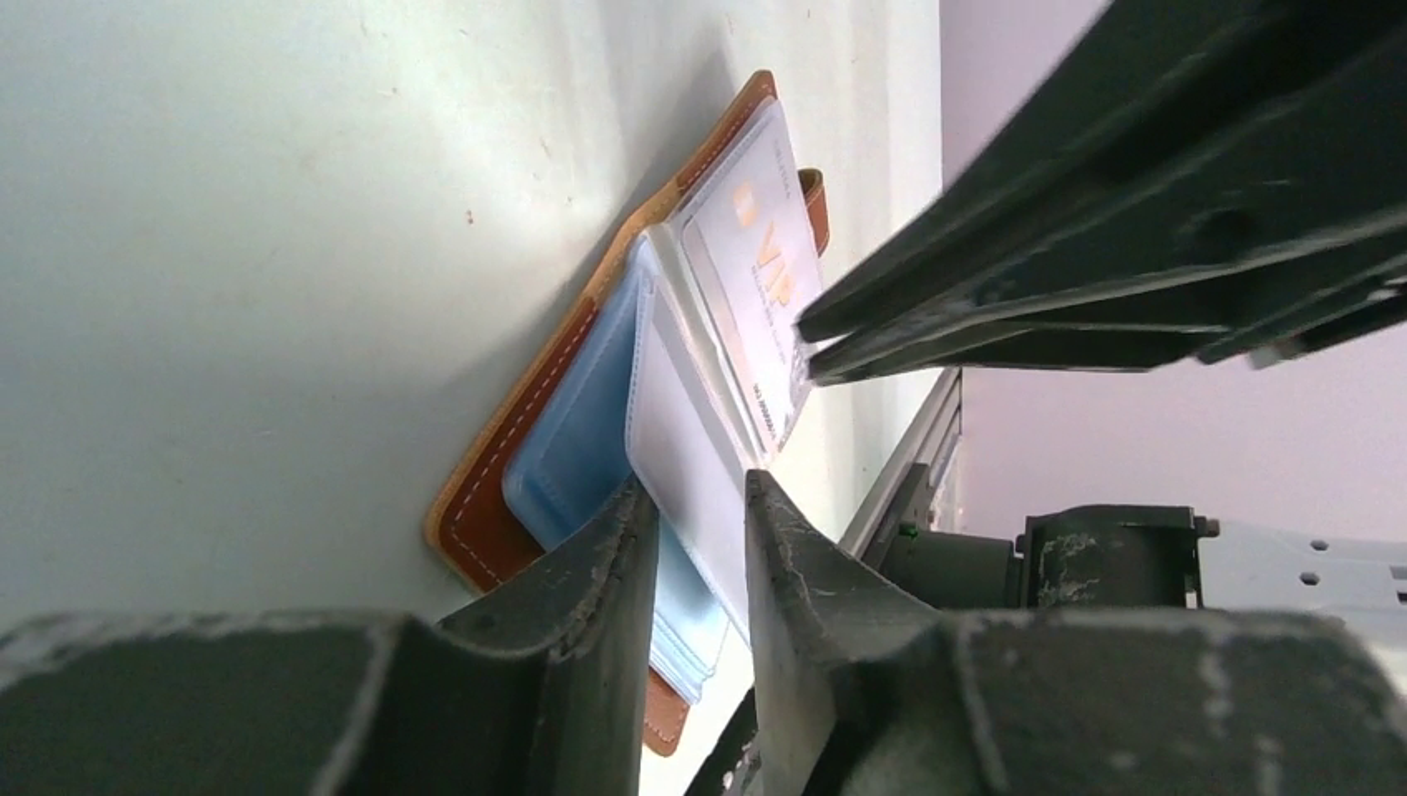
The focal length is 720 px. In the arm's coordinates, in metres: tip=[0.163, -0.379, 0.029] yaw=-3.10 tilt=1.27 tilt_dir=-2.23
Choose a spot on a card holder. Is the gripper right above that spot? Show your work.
Card holder: at (481, 539)
Where the gripper would land: (601, 477)
Gap right in the picture ≈ -0.040 m
Gap up in the picture ≈ -0.004 m
Picture right, in the arm's axes = (cos(yaw), sin(yaw)) = (cos(-3.10), sin(-3.10)) = (-0.999, -0.042)
Picture up, in the arm's axes = (-sin(yaw), cos(yaw)) = (0.042, -0.999)
Move = gap right · picture right + gap up · picture up = -0.040 · (-0.999, -0.042) + (-0.004) · (0.042, -0.999) = (0.040, 0.006) m
Target = tip + move = (0.163, -0.379) + (0.040, 0.006) = (0.203, -0.373) m
Distance to move = √(0.040² + 0.006²) = 0.040 m
Lined up (within 0.02 m)? 0.040 ≥ 0.02, so no
